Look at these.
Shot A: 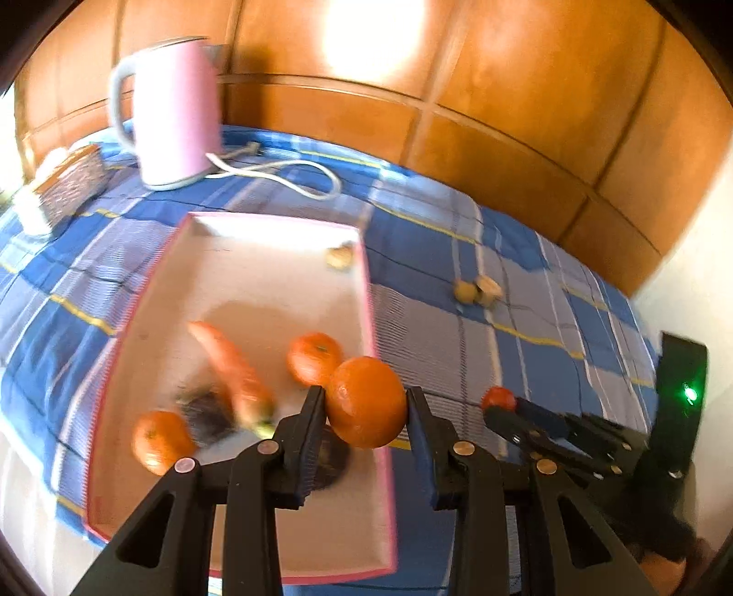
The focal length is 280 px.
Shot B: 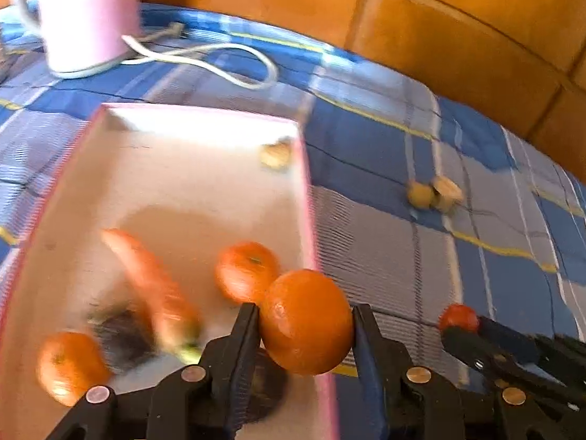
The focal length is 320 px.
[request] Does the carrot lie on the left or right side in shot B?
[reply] left
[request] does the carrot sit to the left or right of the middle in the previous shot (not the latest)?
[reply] left
